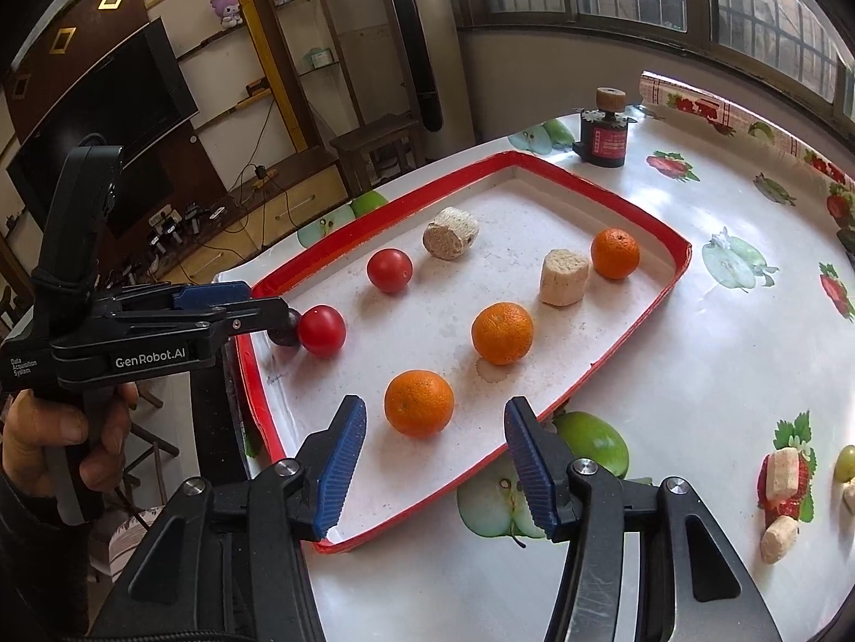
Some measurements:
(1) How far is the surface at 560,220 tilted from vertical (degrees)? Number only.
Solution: 90
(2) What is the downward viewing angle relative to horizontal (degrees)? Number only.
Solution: 51
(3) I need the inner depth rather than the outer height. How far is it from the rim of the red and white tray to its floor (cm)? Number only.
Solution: 2.6
